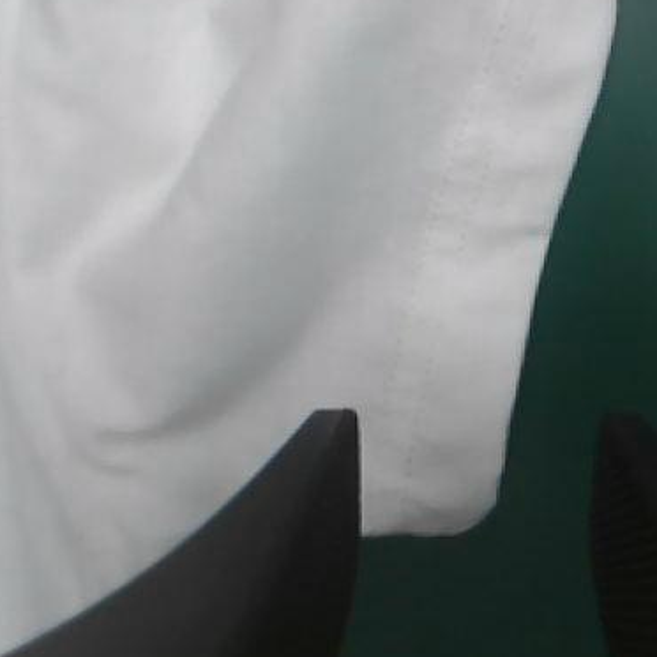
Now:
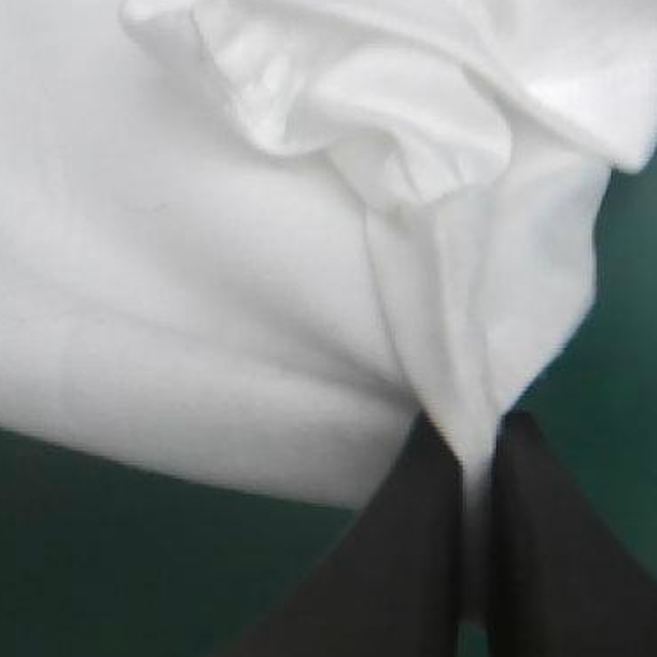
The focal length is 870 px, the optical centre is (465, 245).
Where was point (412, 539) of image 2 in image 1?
on the gripper
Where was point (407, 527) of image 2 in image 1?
on the gripper
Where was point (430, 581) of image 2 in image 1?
on the gripper
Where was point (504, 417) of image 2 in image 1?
on the gripper
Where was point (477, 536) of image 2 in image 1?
on the gripper
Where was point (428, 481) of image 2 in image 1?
on the gripper
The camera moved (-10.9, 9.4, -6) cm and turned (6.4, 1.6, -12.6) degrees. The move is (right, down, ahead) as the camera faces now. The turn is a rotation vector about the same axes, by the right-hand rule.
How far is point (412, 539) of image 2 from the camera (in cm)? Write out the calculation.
Match in image 1: it moves with the camera, so can't triangulate
Depth by eye: about 8.5 cm
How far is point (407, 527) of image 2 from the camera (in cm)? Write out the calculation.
Match in image 1: it moves with the camera, so can't triangulate
Depth by eye: about 8.7 cm
